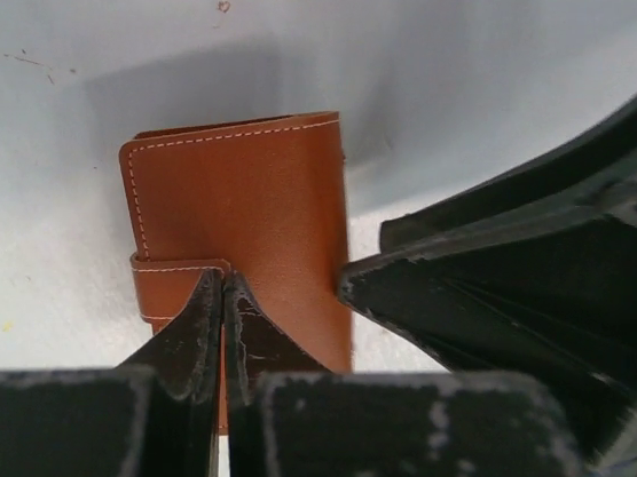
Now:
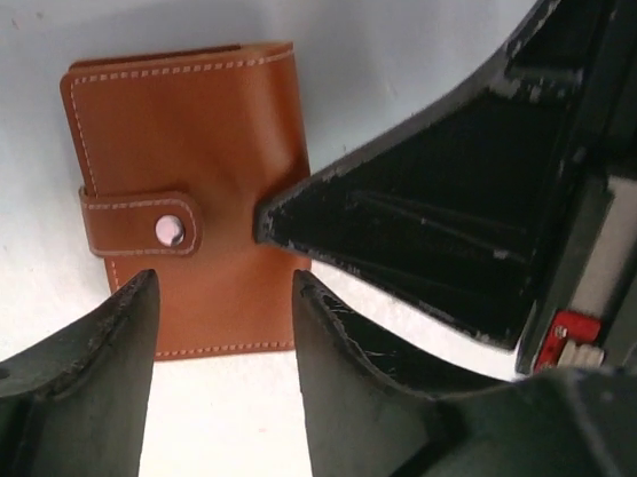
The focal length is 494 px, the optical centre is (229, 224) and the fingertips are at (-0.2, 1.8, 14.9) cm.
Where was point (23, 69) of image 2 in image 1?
[56, 119]
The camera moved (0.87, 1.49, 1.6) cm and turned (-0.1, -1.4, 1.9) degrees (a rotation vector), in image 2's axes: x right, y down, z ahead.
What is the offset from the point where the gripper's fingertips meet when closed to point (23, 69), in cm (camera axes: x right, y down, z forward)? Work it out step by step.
In image 1: (56, 119)
Lens distortion: small
Without the rotation = (56, 119) rotated by (0.1, 1.4, -1.9) degrees = (66, 125)
Parallax in y = 125 - 69 = 56 px
Pixels from centre = 125 - 224 = -99 px
Depth = (focal length * move down - pixels from centre * move ahead) / parallax = (494 * 1.49 - (-99) * 1.6) / 56 = (736.06 - (-158.4)) / 56 = 894.46 / 56 = 16.0 cm
Right of the camera = (x - centre x) * depth / focal length = (23 - 229) * 16.0 / 494 = -6.7 cm
Down from the camera = (y - centre y) * depth / focal length = (69 - 224) * 16.0 / 494 = -5.0 cm
Offset = (right, down, depth) - fingertips = (-6.7, -5.0, 16.0) - (-0.2, 1.8, 14.9) = (-6.5, -6.8, 1.1) cm
Would closing now pinch that exact spot? no
